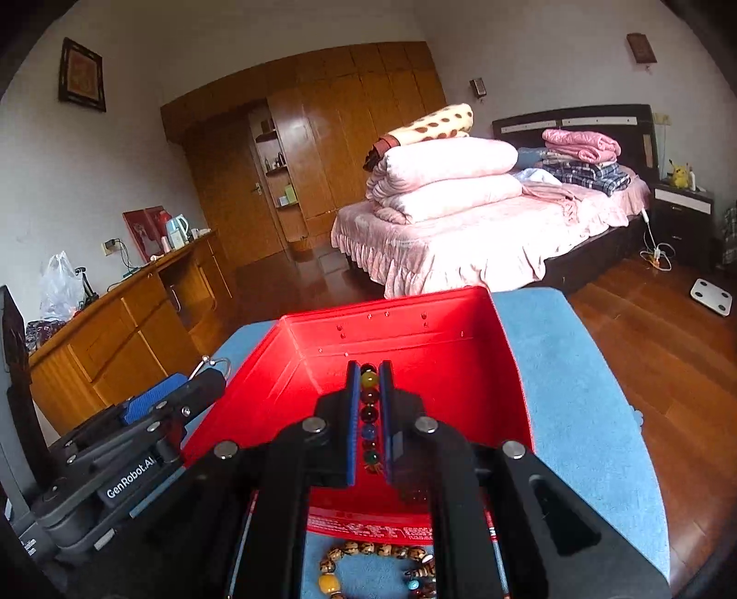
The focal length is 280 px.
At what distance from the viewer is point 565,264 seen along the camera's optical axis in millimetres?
1008

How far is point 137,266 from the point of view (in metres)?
1.49

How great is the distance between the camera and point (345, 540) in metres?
0.14

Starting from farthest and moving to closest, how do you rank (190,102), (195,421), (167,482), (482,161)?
(190,102), (482,161), (195,421), (167,482)

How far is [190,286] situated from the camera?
1.67 meters

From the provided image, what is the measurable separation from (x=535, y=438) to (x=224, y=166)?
4.08m

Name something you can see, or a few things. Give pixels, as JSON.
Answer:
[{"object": "multicoloured bead bracelet", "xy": [370, 401]}, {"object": "brown bead bracelet", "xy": [369, 548]}]

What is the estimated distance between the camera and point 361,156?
3.13 metres

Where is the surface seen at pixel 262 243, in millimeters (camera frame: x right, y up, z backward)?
(-1468, 810, -3645)

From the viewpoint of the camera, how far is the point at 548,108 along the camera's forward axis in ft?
5.70

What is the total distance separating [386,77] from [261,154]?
1884 millimetres

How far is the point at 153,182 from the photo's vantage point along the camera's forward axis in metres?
2.01

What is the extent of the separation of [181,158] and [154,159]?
88.1 centimetres

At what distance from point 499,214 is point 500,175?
308 mm

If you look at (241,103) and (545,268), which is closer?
(545,268)

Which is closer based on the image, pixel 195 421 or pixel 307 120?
pixel 195 421

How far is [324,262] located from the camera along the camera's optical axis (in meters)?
2.85

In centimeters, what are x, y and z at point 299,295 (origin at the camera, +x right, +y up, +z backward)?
(-54.3, 5.4, -217.3)
